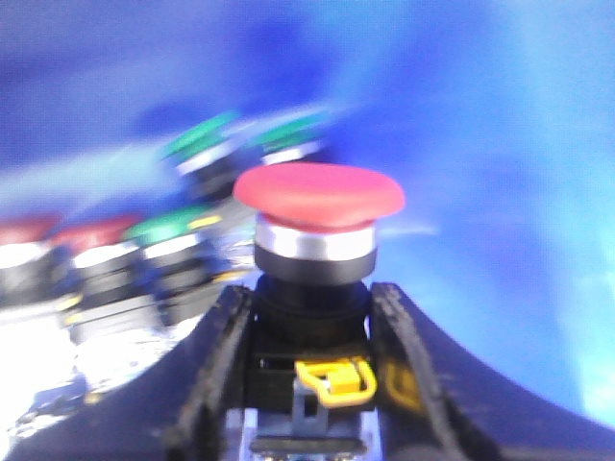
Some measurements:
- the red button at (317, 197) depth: 9.1 centimetres
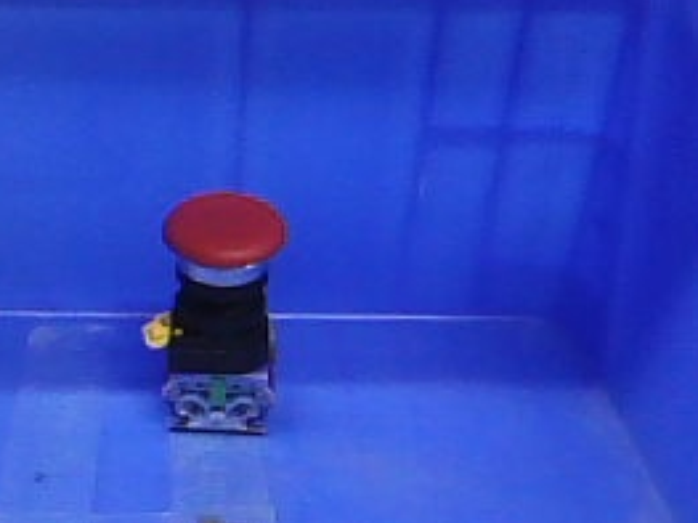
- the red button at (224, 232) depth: 40.1 centimetres
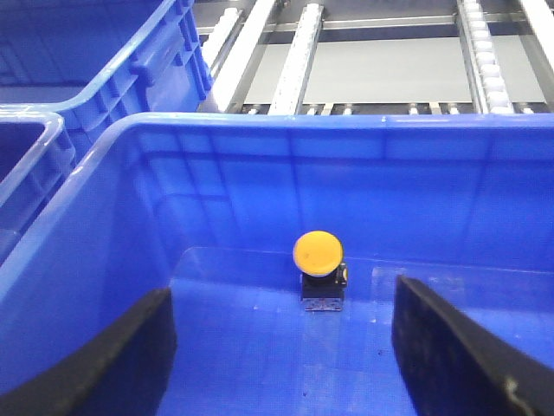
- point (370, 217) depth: 36.4 centimetres
